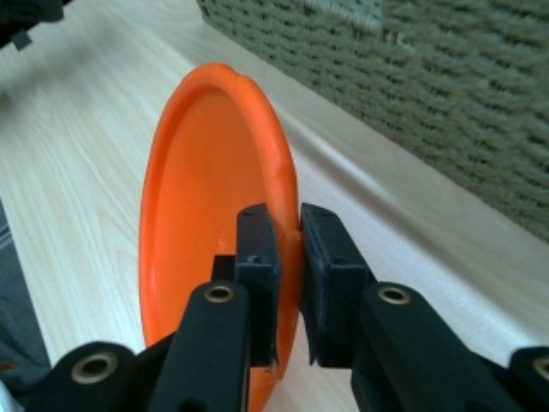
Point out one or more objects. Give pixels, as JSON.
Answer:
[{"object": "plate", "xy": [199, 196]}]

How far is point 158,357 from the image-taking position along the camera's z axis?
63mm

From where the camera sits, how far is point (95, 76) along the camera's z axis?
0.372m

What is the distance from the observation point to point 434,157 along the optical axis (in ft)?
0.703

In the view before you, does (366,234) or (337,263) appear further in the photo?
(366,234)

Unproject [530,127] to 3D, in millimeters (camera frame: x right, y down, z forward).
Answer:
(101, -31, 154)

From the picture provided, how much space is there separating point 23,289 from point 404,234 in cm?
37.5

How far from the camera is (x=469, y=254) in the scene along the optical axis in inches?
7.65

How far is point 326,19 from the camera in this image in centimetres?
21.4

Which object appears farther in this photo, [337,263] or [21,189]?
[21,189]

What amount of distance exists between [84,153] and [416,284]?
0.910 feet

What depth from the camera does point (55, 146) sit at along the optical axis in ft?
1.073

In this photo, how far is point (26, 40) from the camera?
455mm

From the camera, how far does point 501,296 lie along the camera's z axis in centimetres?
18.1

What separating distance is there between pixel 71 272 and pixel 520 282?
26.5 centimetres

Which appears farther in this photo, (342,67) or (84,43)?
(84,43)

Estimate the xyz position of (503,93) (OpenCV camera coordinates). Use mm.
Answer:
(90, -45, 154)
